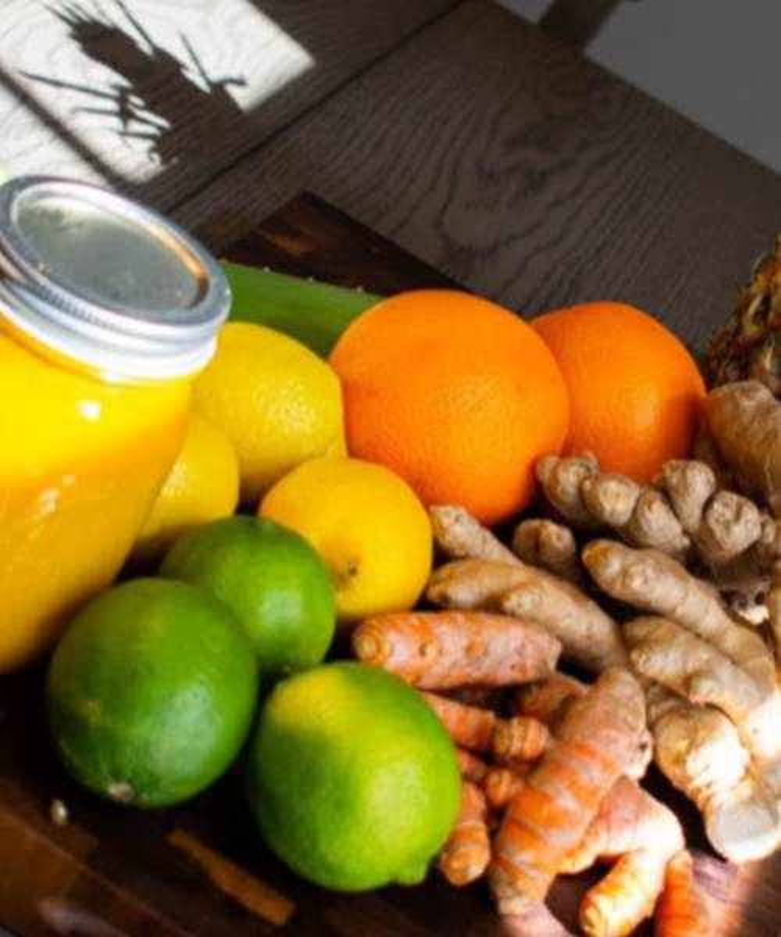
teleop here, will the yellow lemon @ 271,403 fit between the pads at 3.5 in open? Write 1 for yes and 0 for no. 1
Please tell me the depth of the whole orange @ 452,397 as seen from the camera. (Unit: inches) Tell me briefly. Looks like 28.7 in.
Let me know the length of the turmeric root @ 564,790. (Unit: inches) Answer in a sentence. I'd guess 3.1 in.
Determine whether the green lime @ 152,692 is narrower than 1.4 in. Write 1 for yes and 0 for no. 0
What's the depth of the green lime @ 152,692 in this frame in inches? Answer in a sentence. It's roughly 22.5 in from the lens.
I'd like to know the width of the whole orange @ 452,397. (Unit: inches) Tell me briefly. Around 3.1 in across.
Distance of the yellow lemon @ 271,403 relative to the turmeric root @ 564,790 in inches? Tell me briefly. Around 6.3 in.
